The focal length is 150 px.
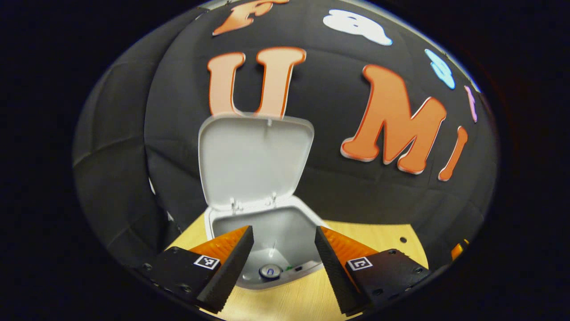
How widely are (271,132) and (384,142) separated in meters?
0.33

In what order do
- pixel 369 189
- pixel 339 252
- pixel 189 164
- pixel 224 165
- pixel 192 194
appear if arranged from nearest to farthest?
pixel 339 252
pixel 224 165
pixel 369 189
pixel 189 164
pixel 192 194

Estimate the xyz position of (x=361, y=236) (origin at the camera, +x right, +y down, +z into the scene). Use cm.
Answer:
(34.7, 37.6, 49.5)

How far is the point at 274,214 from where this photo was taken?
1.119 feet

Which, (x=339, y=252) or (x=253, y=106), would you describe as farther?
(x=253, y=106)

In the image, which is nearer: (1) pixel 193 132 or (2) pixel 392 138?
(2) pixel 392 138

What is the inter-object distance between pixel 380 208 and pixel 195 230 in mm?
778

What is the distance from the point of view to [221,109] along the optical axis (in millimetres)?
403

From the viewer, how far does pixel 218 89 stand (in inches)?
14.66

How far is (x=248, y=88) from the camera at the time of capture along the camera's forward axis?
14.27 inches

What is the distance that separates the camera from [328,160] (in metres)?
0.41

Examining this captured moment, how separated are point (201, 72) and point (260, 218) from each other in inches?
22.84

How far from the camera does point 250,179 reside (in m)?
0.27

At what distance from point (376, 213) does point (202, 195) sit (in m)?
0.81

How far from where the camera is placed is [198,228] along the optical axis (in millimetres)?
450

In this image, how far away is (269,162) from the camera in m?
0.27

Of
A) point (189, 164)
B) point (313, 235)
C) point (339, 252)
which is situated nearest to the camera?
point (339, 252)

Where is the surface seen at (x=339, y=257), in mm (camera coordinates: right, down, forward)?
(39, 76, 75)

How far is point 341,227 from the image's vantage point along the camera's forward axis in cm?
55.2

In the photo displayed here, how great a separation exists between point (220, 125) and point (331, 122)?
0.946 feet

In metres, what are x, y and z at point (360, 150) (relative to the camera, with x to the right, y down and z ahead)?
(0.222, -0.042, 0.373)

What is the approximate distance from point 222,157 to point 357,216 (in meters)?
0.59

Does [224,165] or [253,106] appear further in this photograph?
[253,106]
